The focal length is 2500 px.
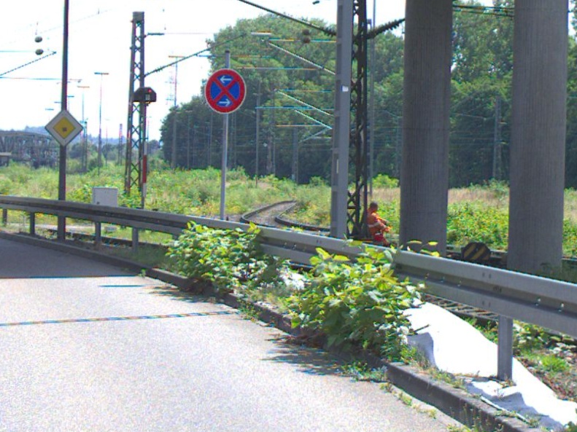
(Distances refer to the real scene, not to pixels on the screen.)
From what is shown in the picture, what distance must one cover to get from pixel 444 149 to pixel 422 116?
0.87 metres

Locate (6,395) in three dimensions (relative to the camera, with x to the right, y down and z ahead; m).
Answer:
(-1.86, 1.19, 16.53)

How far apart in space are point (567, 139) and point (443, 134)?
707 centimetres

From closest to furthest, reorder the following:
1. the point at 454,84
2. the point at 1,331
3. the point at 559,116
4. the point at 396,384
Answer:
the point at 396,384
the point at 1,331
the point at 559,116
the point at 454,84

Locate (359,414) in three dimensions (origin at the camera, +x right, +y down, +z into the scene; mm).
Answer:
(432, 1210, 15278)

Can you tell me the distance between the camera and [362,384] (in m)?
17.3

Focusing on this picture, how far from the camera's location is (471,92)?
2081 inches

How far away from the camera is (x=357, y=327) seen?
20.2 m

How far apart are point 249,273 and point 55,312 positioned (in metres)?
3.52

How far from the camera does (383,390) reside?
16.9 meters

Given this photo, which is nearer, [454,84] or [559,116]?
[559,116]

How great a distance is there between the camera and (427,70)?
5274cm

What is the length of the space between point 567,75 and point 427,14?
7536 mm

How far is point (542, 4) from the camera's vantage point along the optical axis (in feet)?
151

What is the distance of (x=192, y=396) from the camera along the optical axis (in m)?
16.5

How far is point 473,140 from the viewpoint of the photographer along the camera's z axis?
5288 centimetres

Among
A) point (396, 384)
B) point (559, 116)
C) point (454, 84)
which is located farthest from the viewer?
point (454, 84)

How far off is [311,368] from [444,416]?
3581 millimetres

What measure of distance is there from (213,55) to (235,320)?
923 cm

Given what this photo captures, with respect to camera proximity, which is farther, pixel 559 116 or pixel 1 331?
pixel 559 116

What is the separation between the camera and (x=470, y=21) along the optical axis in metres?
52.7

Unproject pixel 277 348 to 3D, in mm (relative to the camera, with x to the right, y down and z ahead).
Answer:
(-93, 1091, 20665)
